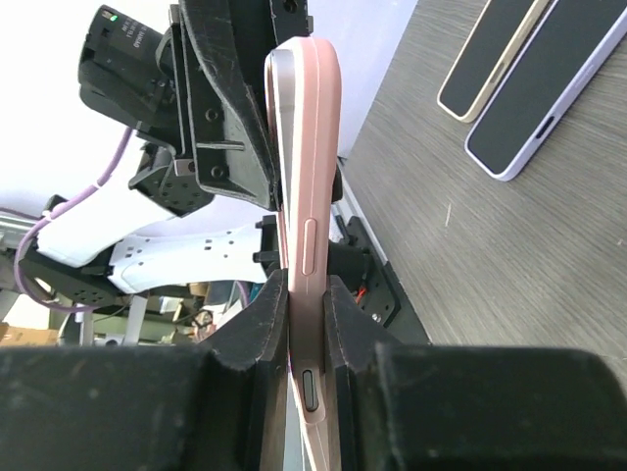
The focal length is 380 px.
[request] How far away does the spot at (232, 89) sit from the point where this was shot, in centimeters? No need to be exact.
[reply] 17 centimeters.
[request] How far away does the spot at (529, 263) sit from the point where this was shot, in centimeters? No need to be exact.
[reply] 29 centimeters.
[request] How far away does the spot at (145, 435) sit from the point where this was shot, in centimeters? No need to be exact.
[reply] 3 centimeters.
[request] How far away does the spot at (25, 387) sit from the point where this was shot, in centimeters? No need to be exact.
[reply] 3 centimeters.
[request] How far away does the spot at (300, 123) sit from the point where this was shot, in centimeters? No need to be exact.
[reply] 10 centimeters.
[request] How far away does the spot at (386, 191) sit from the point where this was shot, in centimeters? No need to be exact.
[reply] 53 centimeters.
